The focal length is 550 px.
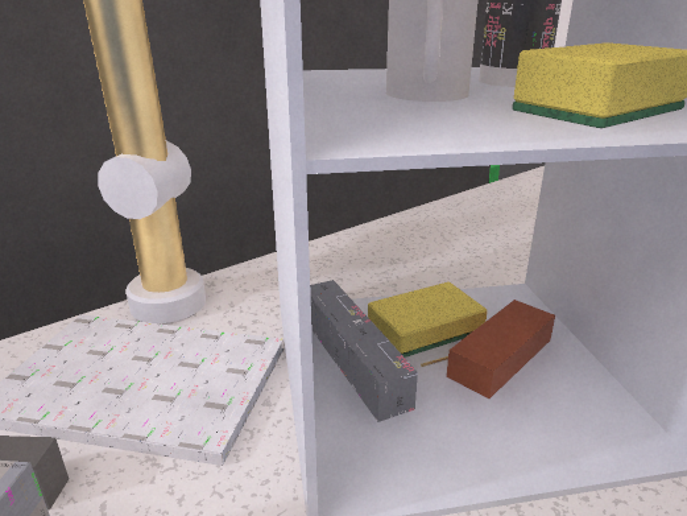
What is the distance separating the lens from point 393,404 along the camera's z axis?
1.611 feet

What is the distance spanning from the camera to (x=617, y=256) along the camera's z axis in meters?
0.529

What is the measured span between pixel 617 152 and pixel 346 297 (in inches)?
13.84

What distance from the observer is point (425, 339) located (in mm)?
581

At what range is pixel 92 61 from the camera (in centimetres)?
74.9

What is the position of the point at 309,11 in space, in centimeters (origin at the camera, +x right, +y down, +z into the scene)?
(-5.7, -41.1, 92.5)

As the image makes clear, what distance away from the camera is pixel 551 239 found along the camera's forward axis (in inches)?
25.54

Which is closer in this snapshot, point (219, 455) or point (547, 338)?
point (219, 455)

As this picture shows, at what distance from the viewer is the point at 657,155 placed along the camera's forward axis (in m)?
0.306

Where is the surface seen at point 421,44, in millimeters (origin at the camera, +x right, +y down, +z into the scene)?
(56, -154, 398)

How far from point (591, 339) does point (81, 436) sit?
0.510 metres

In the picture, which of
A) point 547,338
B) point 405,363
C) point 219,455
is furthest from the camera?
point 547,338

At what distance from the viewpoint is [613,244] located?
534 mm

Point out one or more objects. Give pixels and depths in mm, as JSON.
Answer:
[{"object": "sponge", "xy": [426, 317], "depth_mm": 593}, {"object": "box", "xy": [363, 353], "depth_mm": 511}, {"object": "block", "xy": [500, 347], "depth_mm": 537}]

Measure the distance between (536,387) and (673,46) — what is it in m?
0.322

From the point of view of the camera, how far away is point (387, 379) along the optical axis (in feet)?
1.564

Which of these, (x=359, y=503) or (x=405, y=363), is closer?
(x=359, y=503)

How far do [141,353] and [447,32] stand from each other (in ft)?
1.408
